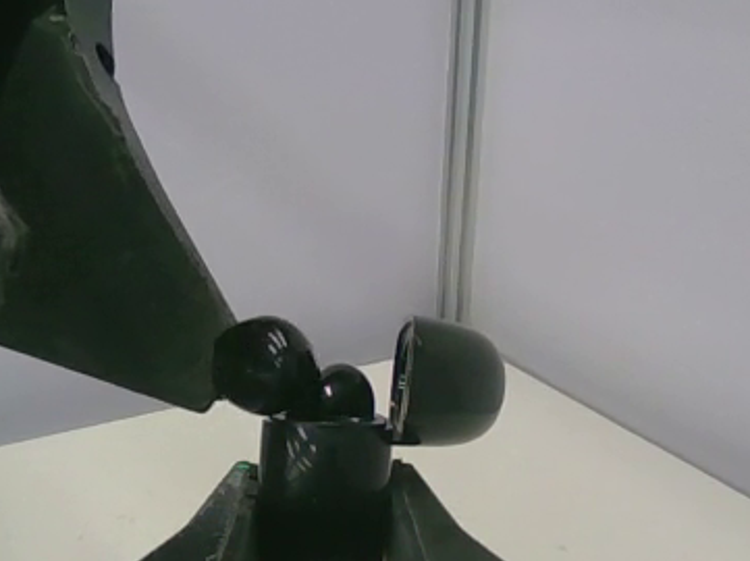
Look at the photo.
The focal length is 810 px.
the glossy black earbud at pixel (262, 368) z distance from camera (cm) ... 12
